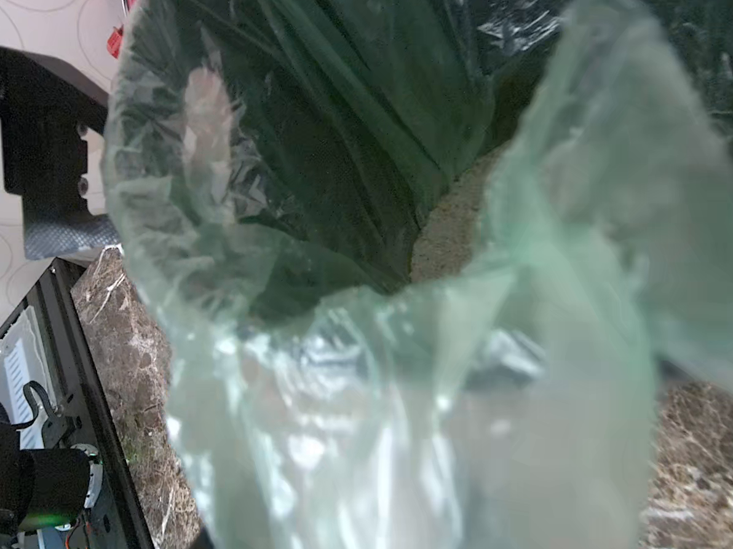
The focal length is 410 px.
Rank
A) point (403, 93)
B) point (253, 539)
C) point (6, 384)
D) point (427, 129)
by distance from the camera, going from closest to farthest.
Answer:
point (253, 539), point (403, 93), point (427, 129), point (6, 384)

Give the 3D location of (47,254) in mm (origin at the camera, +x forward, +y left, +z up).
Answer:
(150, 120, 7)

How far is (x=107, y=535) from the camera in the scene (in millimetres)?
370

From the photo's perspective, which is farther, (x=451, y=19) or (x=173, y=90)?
(x=451, y=19)

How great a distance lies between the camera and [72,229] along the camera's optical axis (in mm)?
151

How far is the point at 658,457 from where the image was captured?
240mm

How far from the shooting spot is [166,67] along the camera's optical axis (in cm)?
12.0

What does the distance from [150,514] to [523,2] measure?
45.6 centimetres

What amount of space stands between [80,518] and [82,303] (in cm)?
24.3

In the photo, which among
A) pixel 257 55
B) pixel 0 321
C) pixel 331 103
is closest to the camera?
pixel 257 55

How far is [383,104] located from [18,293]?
62.3 cm

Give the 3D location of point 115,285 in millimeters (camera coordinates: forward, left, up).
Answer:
(496, 308, -12)

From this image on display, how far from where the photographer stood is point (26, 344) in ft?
1.736

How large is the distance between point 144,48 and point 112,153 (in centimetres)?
3.7

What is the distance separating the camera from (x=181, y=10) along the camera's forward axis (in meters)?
0.131

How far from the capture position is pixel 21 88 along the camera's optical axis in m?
0.129

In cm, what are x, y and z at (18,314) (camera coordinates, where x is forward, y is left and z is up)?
(56.2, 48.9, -5.2)

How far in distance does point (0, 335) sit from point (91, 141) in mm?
600

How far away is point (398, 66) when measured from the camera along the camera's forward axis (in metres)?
0.205

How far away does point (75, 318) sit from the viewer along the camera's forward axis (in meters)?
0.510

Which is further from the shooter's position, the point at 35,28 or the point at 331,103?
the point at 35,28

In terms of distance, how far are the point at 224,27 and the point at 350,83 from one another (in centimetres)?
6.7

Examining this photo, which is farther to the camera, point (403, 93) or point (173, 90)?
point (403, 93)
